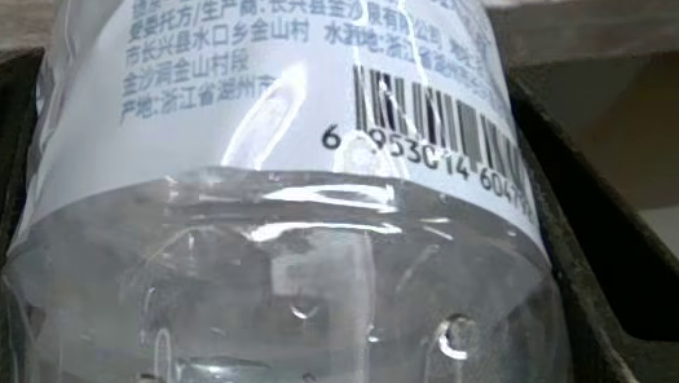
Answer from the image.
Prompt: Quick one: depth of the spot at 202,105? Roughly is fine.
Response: Roughly 83 mm

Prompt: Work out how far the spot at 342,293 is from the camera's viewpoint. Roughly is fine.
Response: Roughly 81 mm

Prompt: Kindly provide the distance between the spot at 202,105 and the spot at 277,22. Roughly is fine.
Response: Roughly 13 mm

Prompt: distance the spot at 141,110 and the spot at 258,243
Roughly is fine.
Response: Roughly 18 mm

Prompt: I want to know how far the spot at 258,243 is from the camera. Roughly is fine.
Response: Roughly 79 mm

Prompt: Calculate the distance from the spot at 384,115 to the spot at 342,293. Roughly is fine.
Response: Roughly 18 mm

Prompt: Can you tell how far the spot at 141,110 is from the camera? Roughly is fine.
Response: Roughly 83 mm

